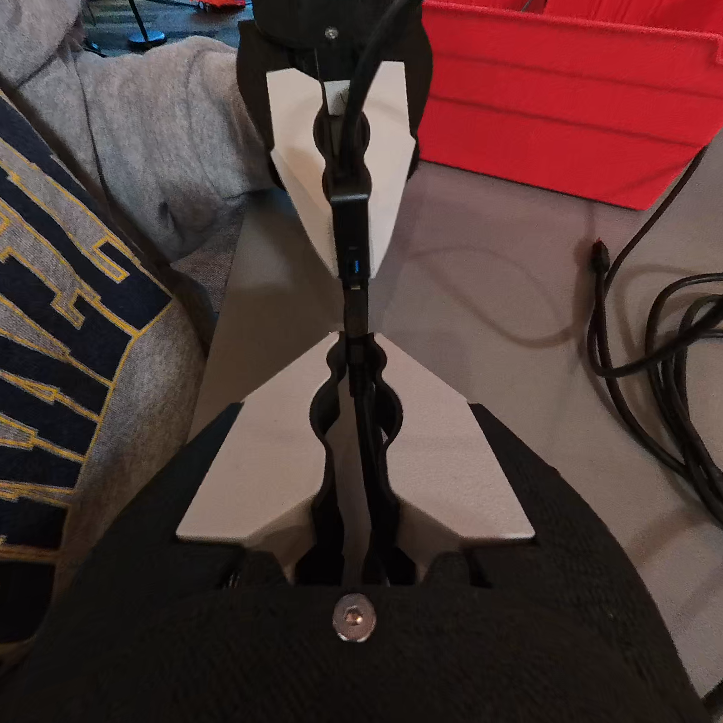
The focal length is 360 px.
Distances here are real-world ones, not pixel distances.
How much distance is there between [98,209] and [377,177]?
0.193 m

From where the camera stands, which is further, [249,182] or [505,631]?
[249,182]

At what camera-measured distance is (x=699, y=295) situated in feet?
0.770

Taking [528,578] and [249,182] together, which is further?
[249,182]

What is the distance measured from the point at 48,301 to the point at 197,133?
0.151 m

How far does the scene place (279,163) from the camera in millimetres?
162

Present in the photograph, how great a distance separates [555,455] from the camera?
0.180m

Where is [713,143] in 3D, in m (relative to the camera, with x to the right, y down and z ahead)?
(0.312, -0.193, 0.329)

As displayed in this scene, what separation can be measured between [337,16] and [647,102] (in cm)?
18.9

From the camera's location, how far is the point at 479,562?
2.38 inches

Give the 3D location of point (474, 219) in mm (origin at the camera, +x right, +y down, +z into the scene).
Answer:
(85, -107, 277)

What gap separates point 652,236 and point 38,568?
423mm

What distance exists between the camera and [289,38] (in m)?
0.169

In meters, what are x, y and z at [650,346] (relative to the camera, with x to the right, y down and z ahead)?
(0.161, -0.008, 0.205)

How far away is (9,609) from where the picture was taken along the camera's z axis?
16.7cm

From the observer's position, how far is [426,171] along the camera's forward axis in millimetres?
311

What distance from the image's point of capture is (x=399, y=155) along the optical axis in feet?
0.526

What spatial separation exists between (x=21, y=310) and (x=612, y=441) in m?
0.298

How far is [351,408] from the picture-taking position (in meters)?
0.195

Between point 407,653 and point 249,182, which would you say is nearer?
point 407,653

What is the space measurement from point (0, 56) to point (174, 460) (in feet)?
0.993
